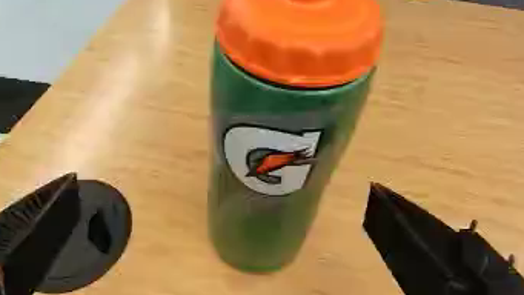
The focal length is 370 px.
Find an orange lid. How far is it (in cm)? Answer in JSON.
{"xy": [301, 28], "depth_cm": 13.5}
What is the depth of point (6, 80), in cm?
145.2
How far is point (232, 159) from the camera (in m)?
0.182
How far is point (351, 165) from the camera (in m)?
0.342
